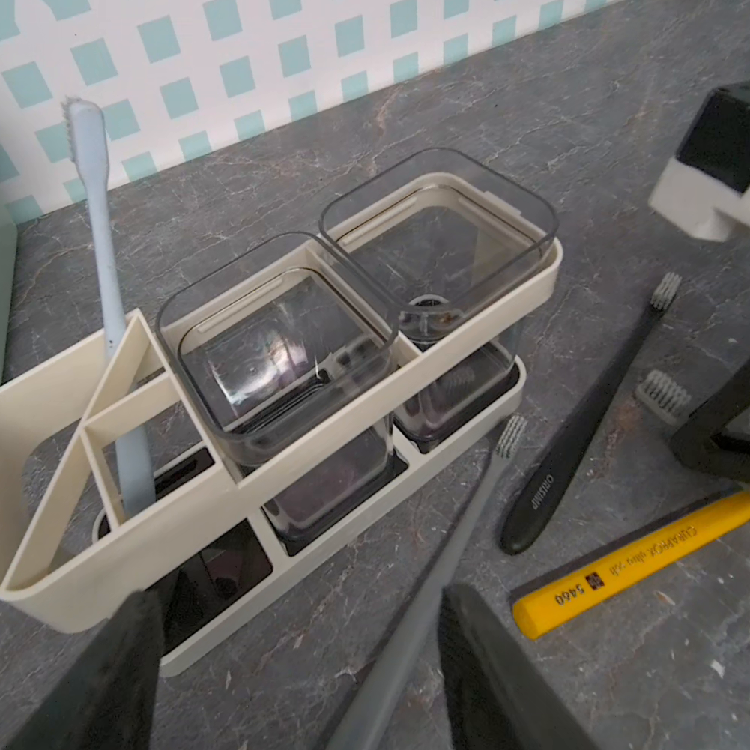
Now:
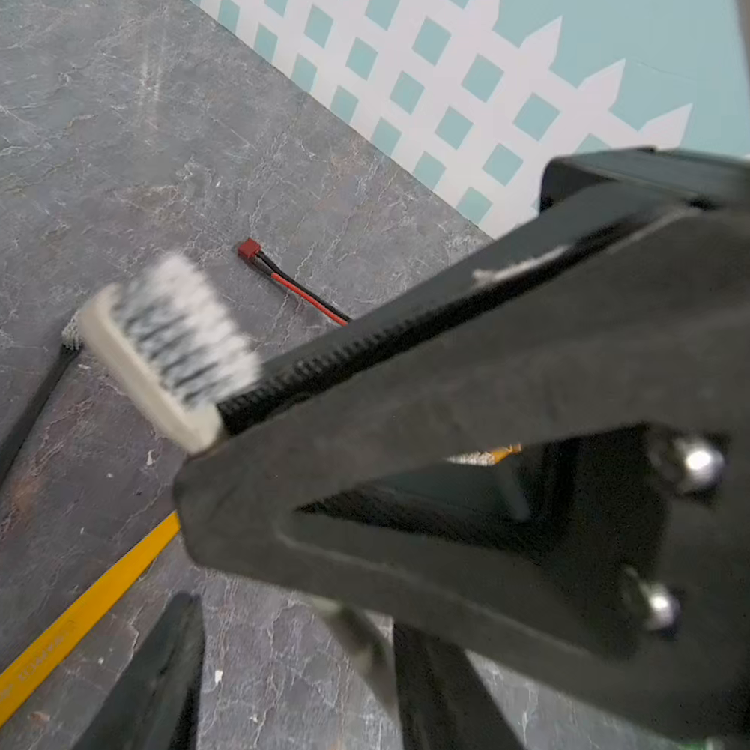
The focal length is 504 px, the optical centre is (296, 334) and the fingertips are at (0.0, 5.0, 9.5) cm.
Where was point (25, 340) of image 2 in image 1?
[610, 298]
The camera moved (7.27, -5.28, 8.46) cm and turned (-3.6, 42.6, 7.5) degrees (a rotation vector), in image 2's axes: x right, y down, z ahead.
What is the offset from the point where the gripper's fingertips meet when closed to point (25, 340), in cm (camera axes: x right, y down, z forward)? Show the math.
Match in image 1: (610, 298)
Lens distortion: small
Without the rotation = (610, 298) rotated by (3.6, -42.6, -7.5) degrees = (194, 260)
Shift in x = 194 - 25 = 169 px
Pixels from centre = 194 - 296 = -102 px
Depth = (focal length × move right - pixels from centre × move ahead) / shift = (504 × 7.27 - (-102) × 8.46) / 169 = (3664.08 - (-862.92)) / 169 = 4527 / 169 = 26.8 cm
Right of the camera = (x - centre x) × depth / focal length = (25 - 296) × 26.8 / 504 = -14.4 cm
Down from the camera = (y - centre y) × depth / focal length = (340 - 334) × 26.8 / 504 = 0.3 cm
Offset = (right, down, depth) - fingertips = (-14.4, 0.3, 26.8) - (0.0, 5.0, 9.5) = (-14.4, -4.7, 17.3) cm
If I closed now, would that point be between the fingertips? no
